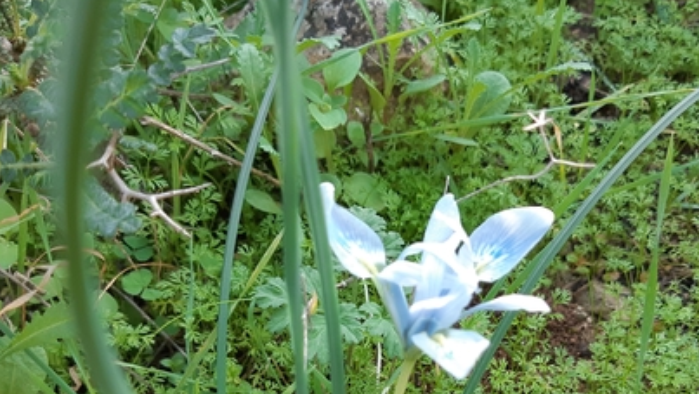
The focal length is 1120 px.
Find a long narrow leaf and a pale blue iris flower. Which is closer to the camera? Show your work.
Long narrow leaf: at (587, 209), depth ≈ 32.9 cm
Pale blue iris flower: at (441, 273), depth ≈ 29.1 cm
Compare the depths: 29.1 < 32.9
Closer: pale blue iris flower
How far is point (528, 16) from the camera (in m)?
0.517
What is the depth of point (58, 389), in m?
0.398
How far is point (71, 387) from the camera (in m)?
0.399
